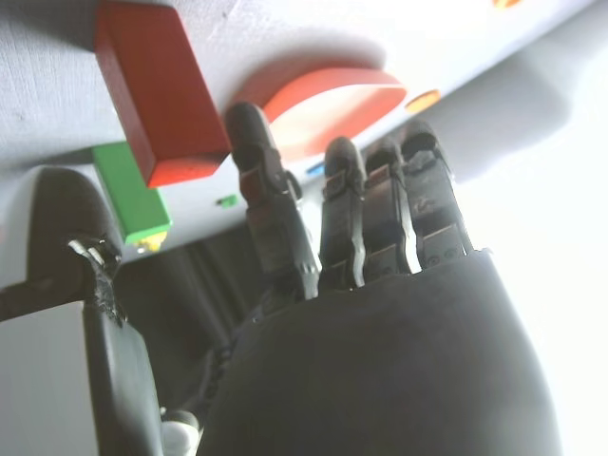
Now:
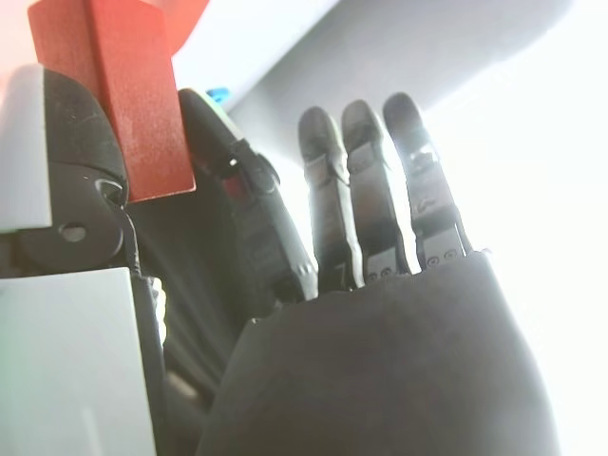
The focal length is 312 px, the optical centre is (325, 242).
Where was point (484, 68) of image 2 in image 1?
[522, 156]
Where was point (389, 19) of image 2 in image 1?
[453, 122]
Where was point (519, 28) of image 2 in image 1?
[546, 131]
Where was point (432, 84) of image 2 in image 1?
[483, 164]
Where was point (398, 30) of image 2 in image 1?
[459, 129]
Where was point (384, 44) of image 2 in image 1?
[448, 137]
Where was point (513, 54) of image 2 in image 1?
[542, 147]
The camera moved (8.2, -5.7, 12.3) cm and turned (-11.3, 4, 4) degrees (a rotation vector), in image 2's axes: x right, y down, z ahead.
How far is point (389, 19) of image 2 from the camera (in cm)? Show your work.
Match in image 1: (453, 122)
Lens distortion: small
Corrected for the turn = (453, 122) rotated by (11.3, -4, -4) degrees = (429, 40)
Disparity in x = 429 - 389 = 40 px
Pixels from centre = 429 - 325 = 104 px
Depth = (focal length · move right - pixels from centre · move ahead) / disparity = (312 · 8.2 - 104 · 12.3) / 40 = (2558.4 - 1279.2) / 40 = 1279.2 / 40 = 32.0 cm
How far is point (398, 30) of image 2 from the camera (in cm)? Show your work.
Match in image 1: (459, 129)
Lens distortion: small
Corrected for the turn = (459, 129) rotated by (11.3, -4, -4) degrees = (435, 48)
Disparity in x = 435 - 398 = 37 px
Pixels from centre = 435 - 325 = 110 px
Depth = (focal length · move right - pixels from centre · move ahead) / disparity = (312 · 8.2 - 110 · 12.3) / 37 = (2558.4 - 1353) / 37 = 1205.4 / 37 = 32.6 cm
